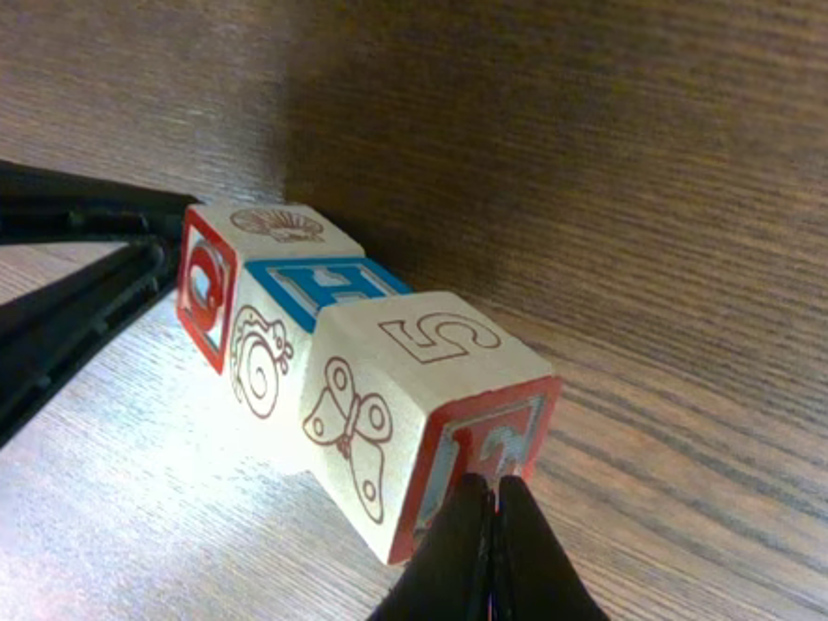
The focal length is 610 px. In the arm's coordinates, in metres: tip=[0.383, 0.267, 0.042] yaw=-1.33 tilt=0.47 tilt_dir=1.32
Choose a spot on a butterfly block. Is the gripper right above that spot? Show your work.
Butterfly block: pixel (430, 389)
Going straight down, the gripper lands at: (524, 455)
Gap right in the image ≈ -0.008 m
Gap up in the image ≈ 0.019 m
Image right, in the arm's axes = (cos(yaw), sin(yaw)) = (cos(-1.33), sin(-1.33)) = (0.238, -0.971)
Image up, in the arm's axes = (-sin(yaw), cos(yaw)) = (0.971, 0.238)
Move = gap right · image right + gap up · image up = -0.008 · (0.238, -0.971) + 0.019 · (0.971, 0.238) = (0.017, 0.012) m
New position = tip + move = (0.383, 0.267) + (0.017, 0.012) = (0.400, 0.279) m
Distance to move = √(0.017² + 0.012²) = 0.021 m
Lined up (within 0.02 m)? 0.021 ≥ 0.02, so no
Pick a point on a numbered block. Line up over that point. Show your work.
Numbered block: pixel (236, 236)
Going straight down, the gripper lands at: (524, 455)
Gap right in the image ≈ -0.067 m
Gap up in the image ≈ 0.036 m
Image right, in the arm's axes = (cos(yaw), sin(yaw)) = (cos(-1.33), sin(-1.33)) = (0.238, -0.971)
Image up, in the arm's axes = (-sin(yaw), cos(yaw)) = (0.971, 0.238)
Move = gap right · image right + gap up · image up = -0.067 · (0.238, -0.971) + 0.036 · (0.971, 0.238) = (0.019, 0.074) m
New position = tip + move = (0.383, 0.267) + (0.019, 0.074) = (0.402, 0.341) m
Distance to move = √(0.019² + 0.074²) = 0.076 m
Lined up to begin with (within 0.02 m)? 0.076 ≥ 0.02, so no
